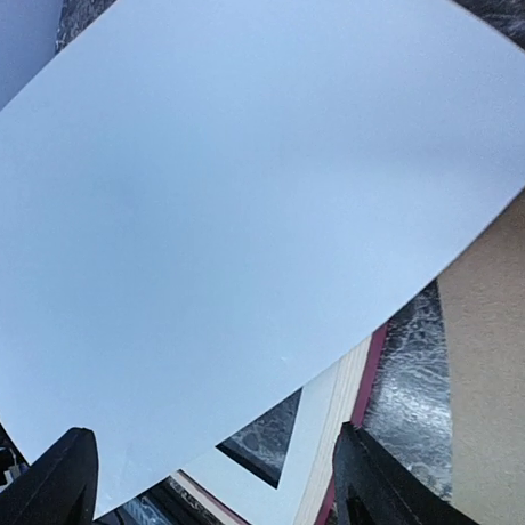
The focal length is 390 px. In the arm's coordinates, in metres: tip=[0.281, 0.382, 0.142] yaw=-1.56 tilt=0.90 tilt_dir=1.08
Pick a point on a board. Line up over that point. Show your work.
Board: at (168, 217)
Spot straight below the gripper: (406, 342)
Error right in the image ≈ -0.120 m
Error up in the image ≈ 0.064 m
Image right, in the arm's axes = (cos(yaw), sin(yaw)) = (cos(-1.56), sin(-1.56)) = (0.011, -1.000)
Image up, in the arm's axes = (-sin(yaw), cos(yaw)) = (1.000, 0.011)
Move = error right * image right + error up * image up = -0.120 * (0.011, -1.000) + 0.064 * (1.000, 0.011) = (0.063, 0.121) m
New position = tip + move = (0.281, 0.382) + (0.063, 0.121) = (0.344, 0.503) m
Distance to move = sqrt(0.063^2 + 0.121^2) = 0.136 m
Lined up to begin with (within 0.02 m)? 0.136 >= 0.02, so no
